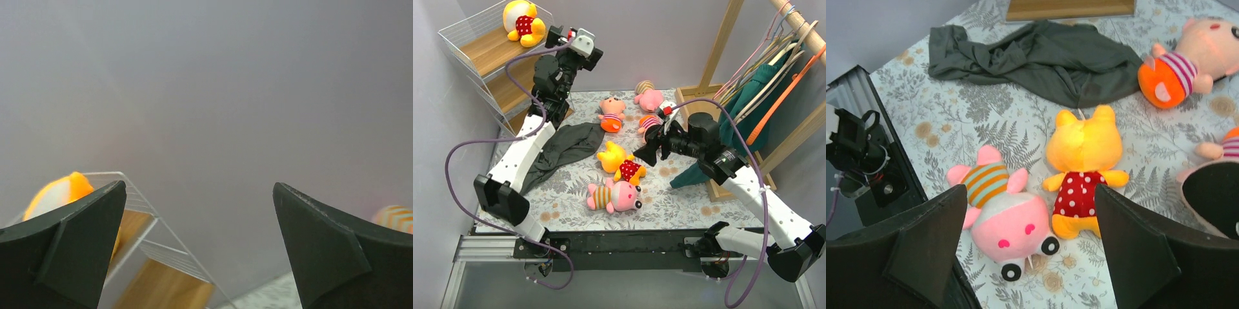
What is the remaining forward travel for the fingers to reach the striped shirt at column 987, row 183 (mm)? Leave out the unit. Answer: 141
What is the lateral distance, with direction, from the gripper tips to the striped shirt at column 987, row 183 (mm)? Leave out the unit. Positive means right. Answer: -69
